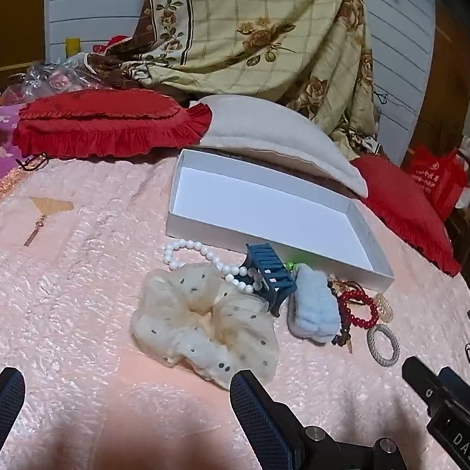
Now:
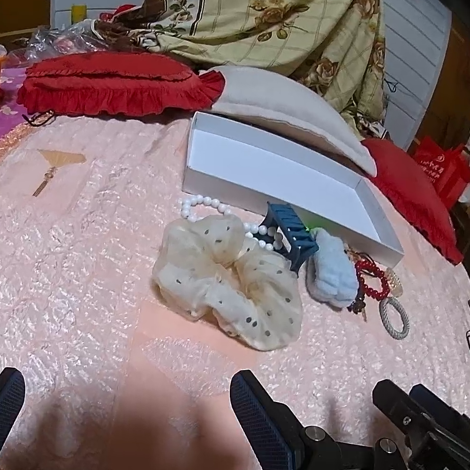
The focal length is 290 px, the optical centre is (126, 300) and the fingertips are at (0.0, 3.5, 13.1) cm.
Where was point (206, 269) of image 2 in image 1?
[181, 318]
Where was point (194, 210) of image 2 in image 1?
[176, 255]
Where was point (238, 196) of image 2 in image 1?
[220, 238]
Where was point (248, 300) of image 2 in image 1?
[221, 346]
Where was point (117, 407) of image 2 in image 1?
[96, 446]
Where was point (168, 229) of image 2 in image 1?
[147, 280]
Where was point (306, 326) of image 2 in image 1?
[285, 365]
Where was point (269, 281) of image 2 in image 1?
[242, 326]
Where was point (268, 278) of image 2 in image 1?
[241, 324]
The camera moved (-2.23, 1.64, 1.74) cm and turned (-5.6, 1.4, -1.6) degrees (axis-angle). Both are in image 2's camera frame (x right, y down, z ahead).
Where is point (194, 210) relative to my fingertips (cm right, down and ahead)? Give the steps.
In image 1: (176, 255)
Lens distortion: too large to triangulate
Depth ≈ 29.0 cm
Right of the camera ≈ 7.2 cm
Down from the camera ≈ -9.4 cm
From the fingertips = (right, down, depth) - fingertips = (7.2, -9.4, 29.0) - (0.0, 3.5, 13.1) = (7.2, -12.9, 15.9) cm
Between the fingers? no
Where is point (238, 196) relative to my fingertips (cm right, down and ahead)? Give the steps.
In image 1: (220, 238)
Lens distortion: too large to triangulate
Depth ≈ 28.8 cm
Right of the camera ≈ 12.3 cm
Down from the camera ≈ -11.4 cm
From the fingertips = (right, down, depth) - fingertips = (12.3, -11.4, 28.8) - (0.0, 3.5, 13.1) = (12.3, -14.9, 15.7) cm
Between the fingers? no
